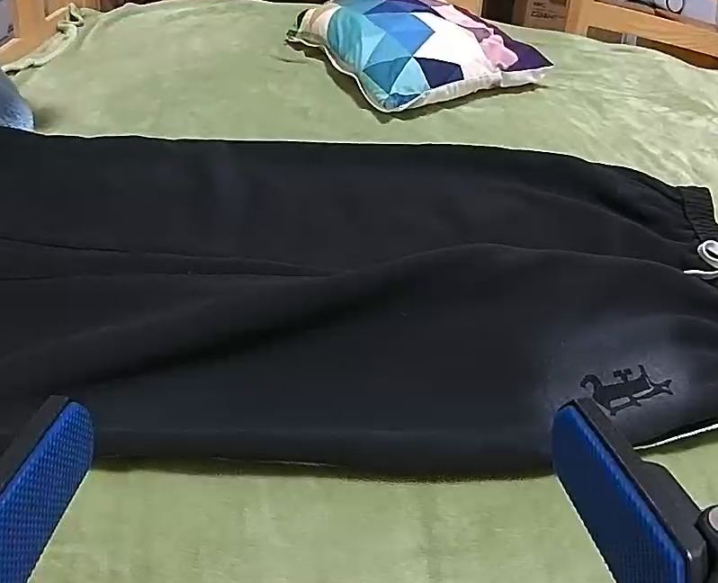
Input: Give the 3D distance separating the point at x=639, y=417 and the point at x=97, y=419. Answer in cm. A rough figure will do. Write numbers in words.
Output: Thirty-seven centimetres
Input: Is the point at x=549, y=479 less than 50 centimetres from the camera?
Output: Yes
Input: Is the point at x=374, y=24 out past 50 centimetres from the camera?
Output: Yes
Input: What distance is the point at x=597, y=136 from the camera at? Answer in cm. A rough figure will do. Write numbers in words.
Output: Seventy-seven centimetres
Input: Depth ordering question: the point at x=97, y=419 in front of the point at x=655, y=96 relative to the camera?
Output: Yes
